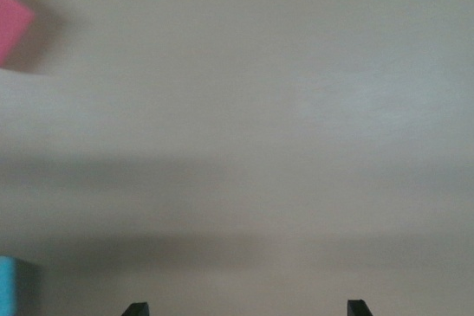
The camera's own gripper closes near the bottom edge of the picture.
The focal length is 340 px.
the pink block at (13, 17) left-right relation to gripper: left
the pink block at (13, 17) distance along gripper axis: 12.7cm
